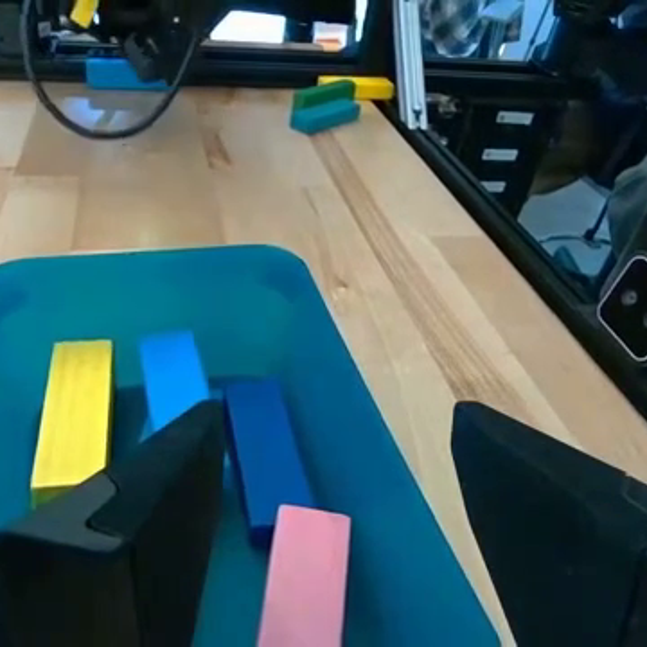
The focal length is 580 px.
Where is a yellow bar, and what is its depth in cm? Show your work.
Pixel: (72, 414)
Edge pixels: (42, 416), (109, 426)
Span in pixels = √((109 - 42)² + (426 - 416)²) = 68 px
Actual span ≈ 2.3 cm
Depth = focal length × actual span / span in pixels = 580 × 2.3 / 68 = 19.6 cm
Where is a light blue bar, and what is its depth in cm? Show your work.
Pixel: (171, 380)
Edge pixels: (143, 383), (206, 378)
Span in pixels = √((206 - 143)² + (383 - 378)²) = 63 px
Actual span ≈ 2.4 cm
Depth = focal length × actual span / span in pixels = 580 × 2.4 / 63 = 22.1 cm
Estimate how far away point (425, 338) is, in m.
0.318
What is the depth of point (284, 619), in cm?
17.0
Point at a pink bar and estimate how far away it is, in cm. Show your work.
Pixel: (302, 574)
Edge pixels: (267, 575), (346, 581)
Span in pixels = √((346 - 267)² + (581 - 575)²) = 79 px
Actual span ≈ 2.4 cm
Depth = focal length × actual span / span in pixels = 580 × 2.4 / 79 = 17.6 cm
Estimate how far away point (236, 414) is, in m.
0.242
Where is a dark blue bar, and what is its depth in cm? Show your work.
Pixel: (261, 446)
Edge pixels: (236, 466), (297, 449)
Span in pixels = √((297 - 236)² + (466 - 449)²) = 63 px
Actual span ≈ 2.5 cm
Depth = focal length × actual span / span in pixels = 580 × 2.5 / 63 = 23.0 cm
